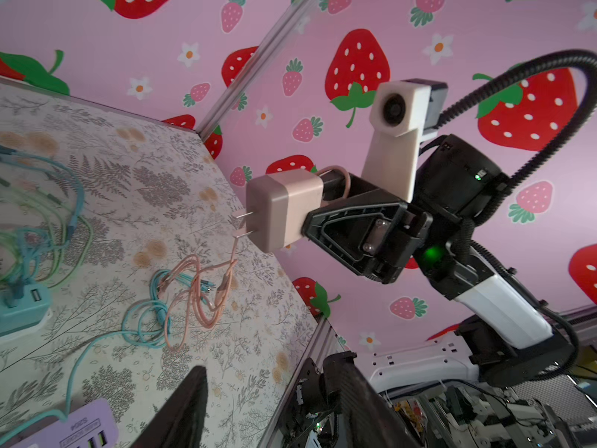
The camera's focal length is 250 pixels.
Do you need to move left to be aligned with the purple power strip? Yes
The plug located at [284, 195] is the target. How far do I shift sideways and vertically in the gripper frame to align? 0.4 centimeters right / 3.8 centimeters up
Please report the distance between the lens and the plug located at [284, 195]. 15.2 centimeters
